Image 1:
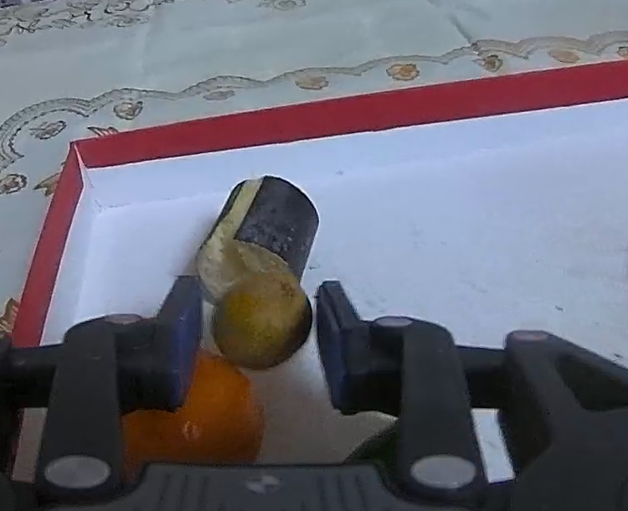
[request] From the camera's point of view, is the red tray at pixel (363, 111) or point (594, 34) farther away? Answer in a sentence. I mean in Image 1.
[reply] Given point (594, 34) and the red tray at pixel (363, 111), the farther one from the lens is point (594, 34).
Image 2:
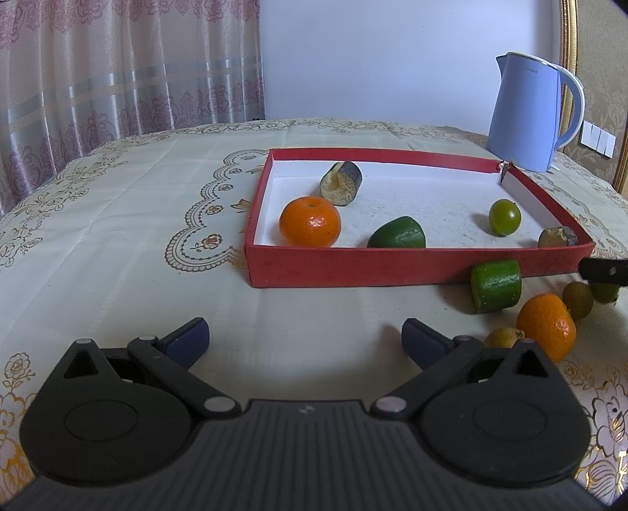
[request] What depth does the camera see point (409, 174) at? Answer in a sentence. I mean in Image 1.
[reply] Point (409, 174) appears at a camera distance of 25.9 centimeters.
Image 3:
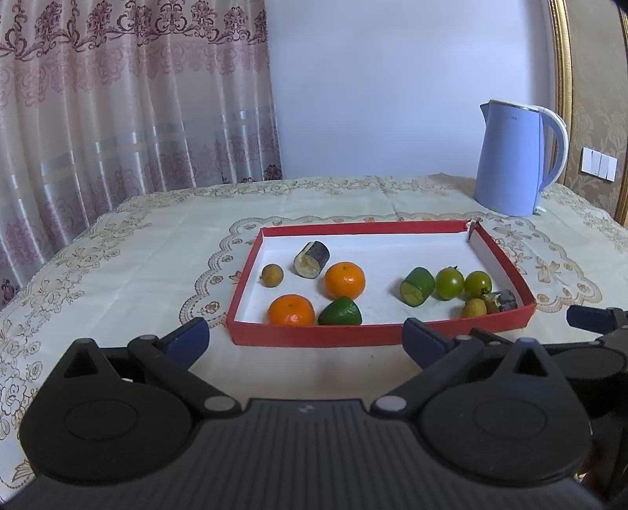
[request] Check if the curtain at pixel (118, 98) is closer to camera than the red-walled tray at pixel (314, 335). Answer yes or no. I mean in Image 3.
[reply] No.
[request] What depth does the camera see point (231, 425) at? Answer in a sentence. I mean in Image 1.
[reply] The camera sees point (231, 425) at a depth of 14.1 centimeters.
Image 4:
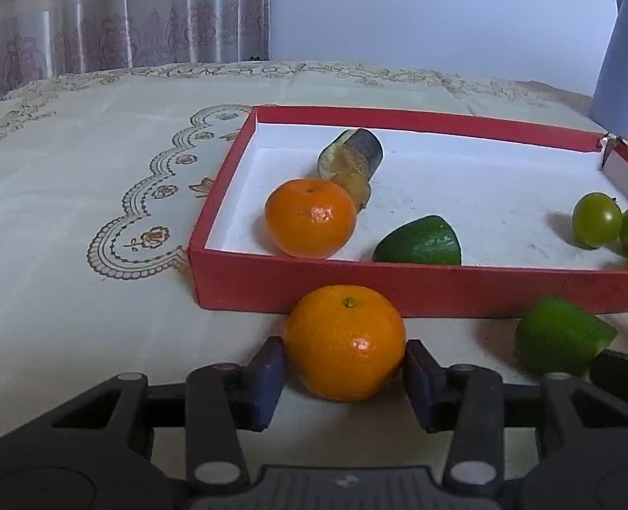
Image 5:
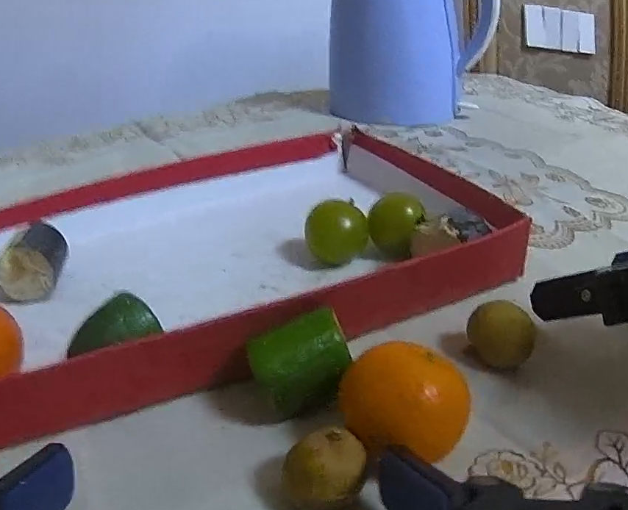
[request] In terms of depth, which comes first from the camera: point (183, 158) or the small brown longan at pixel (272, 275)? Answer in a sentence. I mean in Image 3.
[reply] Between the small brown longan at pixel (272, 275) and point (183, 158), the nearer to the camera turns out to be the small brown longan at pixel (272, 275).
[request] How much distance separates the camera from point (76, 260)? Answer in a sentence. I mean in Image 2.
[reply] From where the picture was taken, point (76, 260) is about 20.6 centimeters away.
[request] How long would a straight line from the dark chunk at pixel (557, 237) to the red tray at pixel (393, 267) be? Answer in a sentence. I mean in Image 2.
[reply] distance from the dark chunk at pixel (557, 237) to the red tray at pixel (393, 267) is roughly 16.6 centimeters
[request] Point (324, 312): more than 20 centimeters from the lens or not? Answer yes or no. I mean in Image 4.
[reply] No.
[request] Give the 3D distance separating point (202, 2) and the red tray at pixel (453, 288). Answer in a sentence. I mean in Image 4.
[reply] The 3D distance between point (202, 2) and the red tray at pixel (453, 288) comes to 116.0 centimeters.
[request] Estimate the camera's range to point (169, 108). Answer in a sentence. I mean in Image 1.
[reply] The depth at point (169, 108) is 32.4 centimeters.
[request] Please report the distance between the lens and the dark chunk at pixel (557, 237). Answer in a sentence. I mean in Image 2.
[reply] The dark chunk at pixel (557, 237) is at a depth of 18.4 centimeters.
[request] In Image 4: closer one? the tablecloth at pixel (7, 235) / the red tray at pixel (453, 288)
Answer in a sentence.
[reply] Of the tablecloth at pixel (7, 235) and the red tray at pixel (453, 288), the lower depth value goes to the red tray.
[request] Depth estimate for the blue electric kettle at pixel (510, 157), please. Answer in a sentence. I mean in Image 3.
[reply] Judging by eye, the blue electric kettle at pixel (510, 157) is 44.3 centimeters from the camera.
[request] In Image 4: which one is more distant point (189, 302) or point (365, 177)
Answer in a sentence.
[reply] When point (189, 302) and point (365, 177) are compared by camera distance, the farther is point (365, 177).
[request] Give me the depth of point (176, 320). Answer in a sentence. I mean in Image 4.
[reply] From where the picture was taken, point (176, 320) is about 18.5 centimeters away.
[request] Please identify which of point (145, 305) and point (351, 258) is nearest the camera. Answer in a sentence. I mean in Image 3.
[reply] Point (145, 305) and point (351, 258) differ in depth, and the closer of them is point (145, 305).
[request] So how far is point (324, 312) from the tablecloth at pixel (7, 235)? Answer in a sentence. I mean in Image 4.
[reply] The vector from point (324, 312) to the tablecloth at pixel (7, 235) has a length of 22.6 centimeters.
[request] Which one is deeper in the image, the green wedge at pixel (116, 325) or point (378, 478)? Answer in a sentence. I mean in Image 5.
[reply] Of the pair point (378, 478) and the green wedge at pixel (116, 325), the one farther out is the green wedge at pixel (116, 325).
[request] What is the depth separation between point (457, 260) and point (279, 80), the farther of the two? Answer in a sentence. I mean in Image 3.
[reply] Compared with point (457, 260), point (279, 80) is farther from the lens by 83.1 centimeters.
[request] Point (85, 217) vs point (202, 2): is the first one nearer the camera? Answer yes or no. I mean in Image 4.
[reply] Yes.
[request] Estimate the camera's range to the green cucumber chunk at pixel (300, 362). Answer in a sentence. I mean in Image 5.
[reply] Looking through the camera, the green cucumber chunk at pixel (300, 362) is about 18.1 centimeters away.
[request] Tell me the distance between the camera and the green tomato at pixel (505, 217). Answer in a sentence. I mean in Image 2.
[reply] The green tomato at pixel (505, 217) lies at roughly 22.3 centimeters from the camera.
